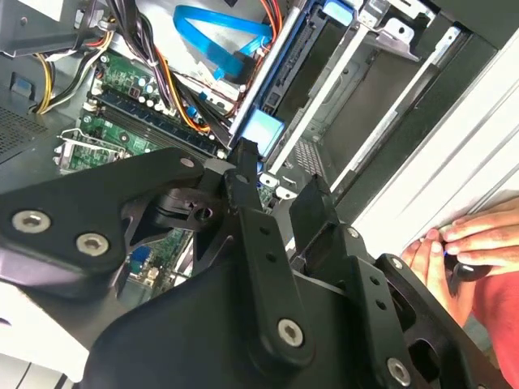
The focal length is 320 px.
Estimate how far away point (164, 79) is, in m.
0.285
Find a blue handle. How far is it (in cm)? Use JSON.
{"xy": [261, 129], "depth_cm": 21.4}
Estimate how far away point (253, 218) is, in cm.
9.5
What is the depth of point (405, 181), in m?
0.406
